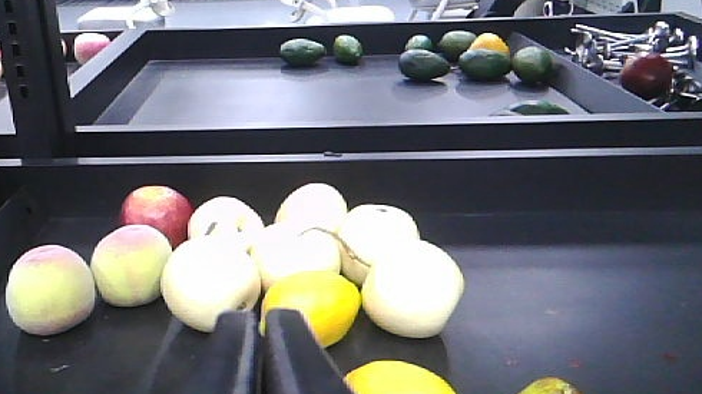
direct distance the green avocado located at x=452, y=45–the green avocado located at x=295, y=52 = 12.4 in.
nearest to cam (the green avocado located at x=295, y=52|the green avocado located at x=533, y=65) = The green avocado located at x=533, y=65.
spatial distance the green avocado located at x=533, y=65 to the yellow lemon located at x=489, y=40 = 5.0 in.
